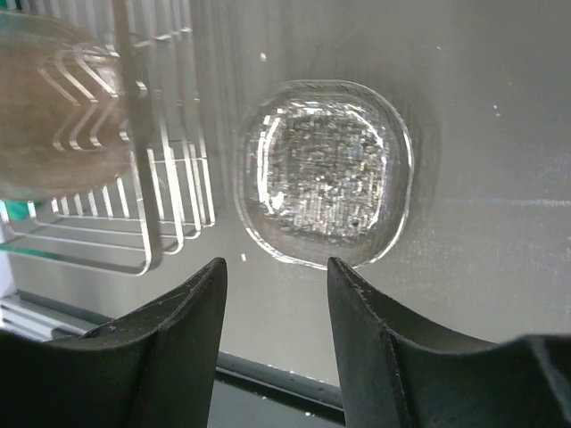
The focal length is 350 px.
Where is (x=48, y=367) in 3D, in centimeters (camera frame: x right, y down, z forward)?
(-2.7, 1.7, 3.9)

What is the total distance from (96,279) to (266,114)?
1.211 feet

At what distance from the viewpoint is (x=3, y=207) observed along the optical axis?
0.504 metres

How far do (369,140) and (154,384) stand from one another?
236 millimetres

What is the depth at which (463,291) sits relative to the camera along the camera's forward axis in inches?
9.98

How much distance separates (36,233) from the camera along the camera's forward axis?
0.561 meters

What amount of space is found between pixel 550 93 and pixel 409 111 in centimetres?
8.0

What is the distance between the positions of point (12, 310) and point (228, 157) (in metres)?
0.638

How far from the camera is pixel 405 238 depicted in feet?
0.876

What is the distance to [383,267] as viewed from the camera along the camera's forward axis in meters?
0.281

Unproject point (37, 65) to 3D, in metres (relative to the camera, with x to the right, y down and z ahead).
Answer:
(-0.196, -0.120, 0.273)

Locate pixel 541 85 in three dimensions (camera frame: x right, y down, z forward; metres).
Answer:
(0.153, -0.079, 0.206)

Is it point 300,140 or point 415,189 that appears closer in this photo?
point 415,189

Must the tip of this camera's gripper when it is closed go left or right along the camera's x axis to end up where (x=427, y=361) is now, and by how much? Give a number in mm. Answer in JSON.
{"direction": "right", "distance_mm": 24}

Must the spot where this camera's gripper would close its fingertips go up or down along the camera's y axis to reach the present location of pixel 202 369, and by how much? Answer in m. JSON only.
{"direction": "down", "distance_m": 0.024}

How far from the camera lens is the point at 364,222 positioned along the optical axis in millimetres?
280

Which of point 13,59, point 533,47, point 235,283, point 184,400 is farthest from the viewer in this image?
point 235,283

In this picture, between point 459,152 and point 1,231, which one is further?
point 1,231

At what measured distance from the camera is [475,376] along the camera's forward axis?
4.3 centimetres

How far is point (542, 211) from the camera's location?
22.0cm

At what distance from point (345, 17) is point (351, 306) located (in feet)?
0.759

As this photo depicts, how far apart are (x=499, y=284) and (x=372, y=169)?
12.0 cm

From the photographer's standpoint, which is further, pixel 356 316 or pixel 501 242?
pixel 501 242

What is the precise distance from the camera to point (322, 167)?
0.288 meters

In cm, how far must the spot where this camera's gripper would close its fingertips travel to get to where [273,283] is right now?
19.6

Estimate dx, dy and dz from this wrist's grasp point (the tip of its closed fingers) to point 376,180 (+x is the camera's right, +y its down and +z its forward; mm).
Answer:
(73, -48, 119)

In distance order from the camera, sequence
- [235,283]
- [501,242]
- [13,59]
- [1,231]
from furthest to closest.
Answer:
[1,231]
[235,283]
[13,59]
[501,242]
